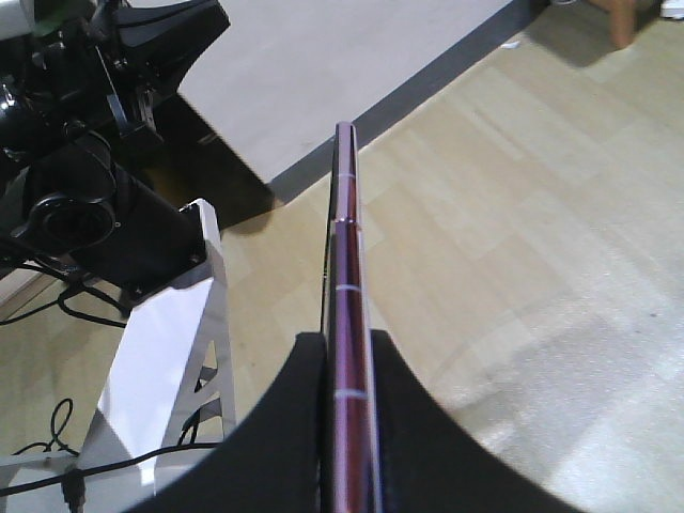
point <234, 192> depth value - 1.74 metres.
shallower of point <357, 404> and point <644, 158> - Point <357, 404>.
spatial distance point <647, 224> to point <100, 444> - 1.10 metres.
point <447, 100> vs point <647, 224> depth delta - 0.41 metres.
